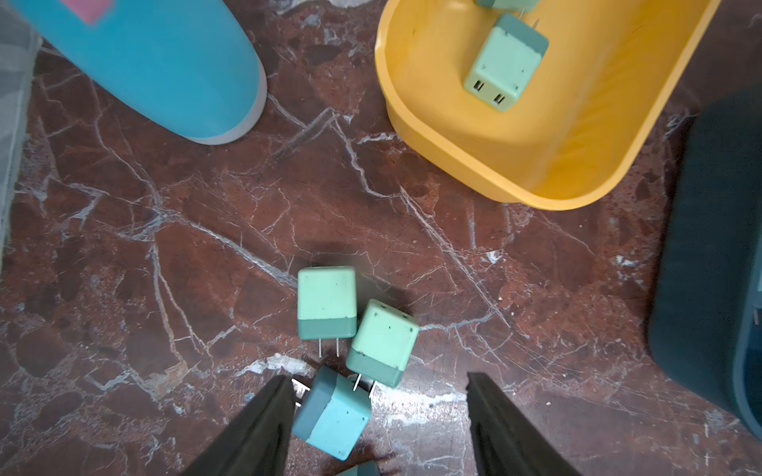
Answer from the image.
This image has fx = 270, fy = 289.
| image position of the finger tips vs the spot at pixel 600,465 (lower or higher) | Higher. |
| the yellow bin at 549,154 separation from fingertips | 21 centimetres. |
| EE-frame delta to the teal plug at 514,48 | Right: 9 centimetres / up: 11 centimetres / forward: 16 centimetres. |
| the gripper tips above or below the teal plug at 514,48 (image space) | Below. |
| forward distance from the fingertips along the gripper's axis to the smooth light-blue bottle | 9 centimetres. |
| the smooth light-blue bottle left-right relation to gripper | Left. |
